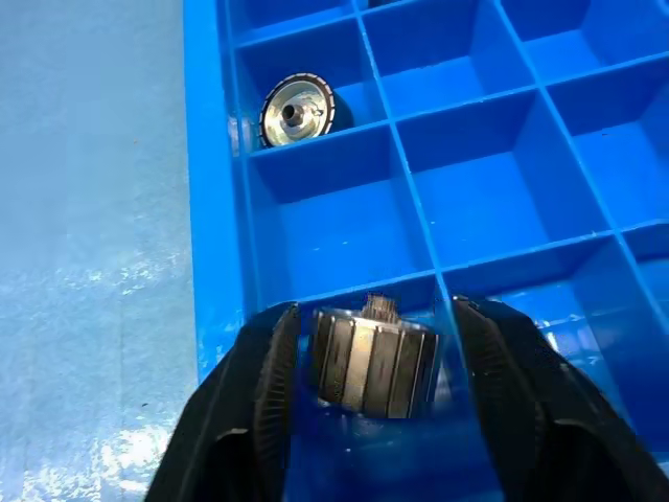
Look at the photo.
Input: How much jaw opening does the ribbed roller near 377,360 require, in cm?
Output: 3.4 cm
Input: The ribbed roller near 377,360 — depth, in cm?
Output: 10.5 cm
